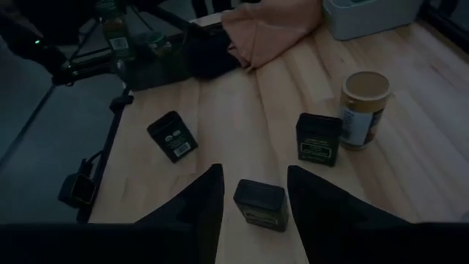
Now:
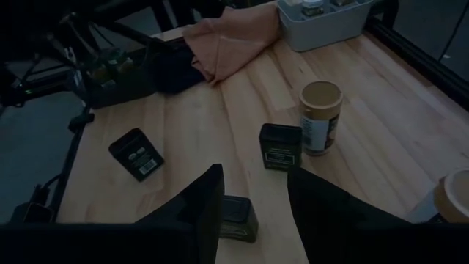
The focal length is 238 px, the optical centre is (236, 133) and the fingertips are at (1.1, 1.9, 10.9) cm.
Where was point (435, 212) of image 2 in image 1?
out of view
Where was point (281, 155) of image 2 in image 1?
[317, 146]
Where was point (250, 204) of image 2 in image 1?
[284, 193]
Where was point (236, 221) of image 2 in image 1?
[269, 209]
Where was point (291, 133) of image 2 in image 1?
[329, 125]
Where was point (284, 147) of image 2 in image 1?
[321, 138]
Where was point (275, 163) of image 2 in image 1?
[311, 154]
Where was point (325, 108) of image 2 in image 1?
[370, 100]
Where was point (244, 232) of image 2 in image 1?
[275, 221]
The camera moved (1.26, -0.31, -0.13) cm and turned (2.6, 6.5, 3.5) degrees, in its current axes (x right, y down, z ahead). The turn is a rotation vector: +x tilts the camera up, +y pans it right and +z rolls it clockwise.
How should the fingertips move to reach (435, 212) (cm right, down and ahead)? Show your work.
Match in image 1: out of view, so can't triangulate
Depth ≈ 23.4 cm
Right of the camera ≈ 19.8 cm
Down from the camera ≈ 7.8 cm
Offset = (right, down, depth) − fingertips = (19.8, 7.8, 23.4) − (1.1, 1.9, 10.9) = (18.7, 5.9, 12.5) cm
Between the fingers? no
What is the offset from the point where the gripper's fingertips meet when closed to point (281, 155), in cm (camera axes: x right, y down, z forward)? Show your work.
Match in image 1: (317, 146)
Lens distortion: small
Corrected for the turn = (317, 146) rotated by (-2.6, -6.5, -3.5) degrees = (289, 152)
Shift in x = 289 − 281 = 8 px, too small to triangulate
Depth ≈ 35.2 cm
Right of the camera = (x − centre x) × depth / focal length = (281 − 236) × 35.2 / 238 = 6.7 cm
Down from the camera = (y − centre y) × depth / focal length = (155 − 133) × 35.2 / 238 = 3.3 cm
Offset = (right, down, depth) − fingertips = (6.7, 3.3, 35.2) − (1.1, 1.9, 10.9) = (5.6, 1.4, 24.3) cm
Between the fingers? no
